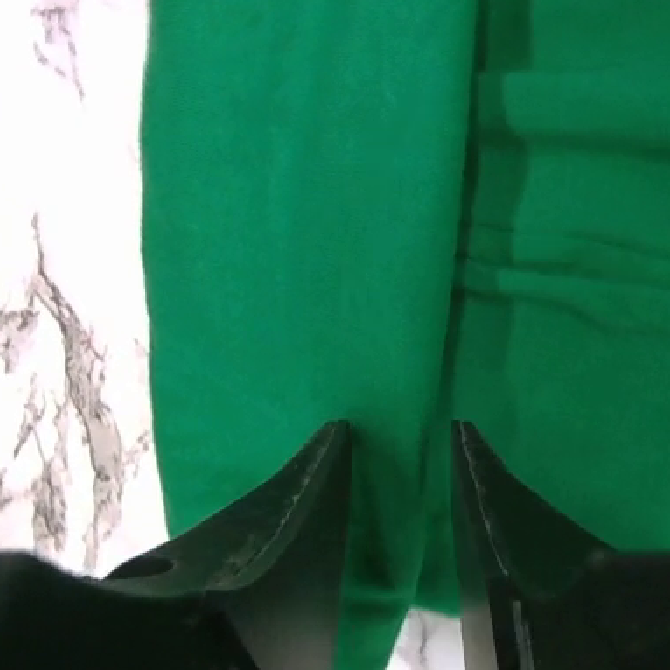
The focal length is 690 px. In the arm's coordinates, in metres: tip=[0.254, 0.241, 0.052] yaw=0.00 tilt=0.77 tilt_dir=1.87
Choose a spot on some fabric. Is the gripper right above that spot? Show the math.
Fabric: at (621, 196)
Going straight down, the gripper lands at: (398, 439)
Error right in the picture ≈ 0.045 m
Error up in the picture ≈ 0.052 m
Picture right, in the arm's axes = (cos(yaw), sin(yaw)) = (cos(0.00), sin(0.00)) = (1.000, 0.000)
Picture up, in the arm's axes = (-sin(yaw), cos(yaw)) = (0.000, 1.000)
Move = error right × picture right + error up × picture up = 0.045 × (1.000, 0.000) + 0.052 × (0.000, 1.000) = (0.045, 0.052) m
Target = tip + move = (0.254, 0.241) + (0.045, 0.052) = (0.299, 0.293) m
Distance to move = √(0.045² + 0.052²) = 0.069 m
Lined up (within 0.02 m)? 0.069 ≥ 0.02, so no
